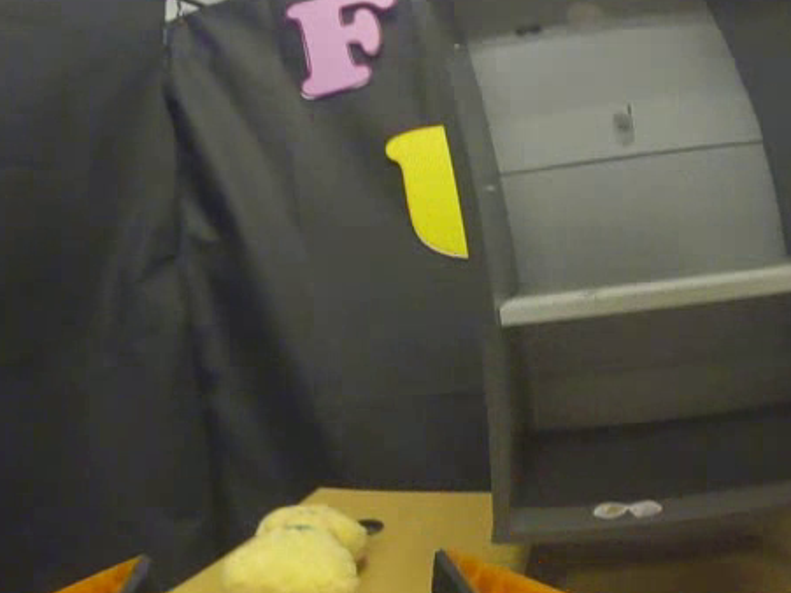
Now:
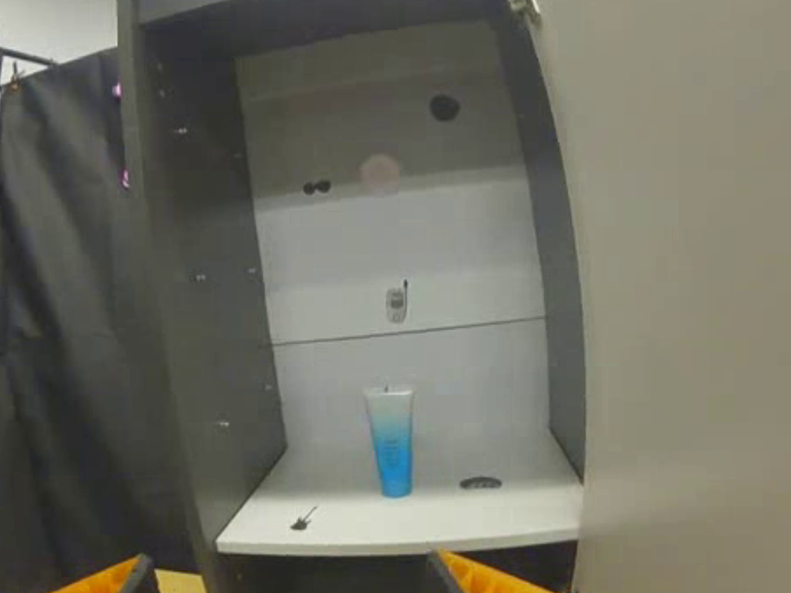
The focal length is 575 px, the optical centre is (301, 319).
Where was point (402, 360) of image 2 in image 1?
[635, 181]
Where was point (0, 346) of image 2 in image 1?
[173, 249]
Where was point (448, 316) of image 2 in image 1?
[672, 139]
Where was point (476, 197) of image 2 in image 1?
[676, 36]
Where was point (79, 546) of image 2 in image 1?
[245, 468]
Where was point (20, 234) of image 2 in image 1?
[196, 142]
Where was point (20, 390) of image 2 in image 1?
[193, 294]
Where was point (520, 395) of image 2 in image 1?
[752, 222]
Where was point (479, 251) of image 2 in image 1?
[690, 82]
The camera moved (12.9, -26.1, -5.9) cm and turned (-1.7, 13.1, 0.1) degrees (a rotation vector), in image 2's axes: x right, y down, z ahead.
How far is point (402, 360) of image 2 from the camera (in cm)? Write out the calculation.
In image 1: (635, 181)
Lens distortion: too large to triangulate
Depth ≈ 71.4 cm
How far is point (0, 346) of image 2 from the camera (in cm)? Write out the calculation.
In image 1: (173, 249)
Lens distortion: too large to triangulate
Depth ≈ 110.5 cm
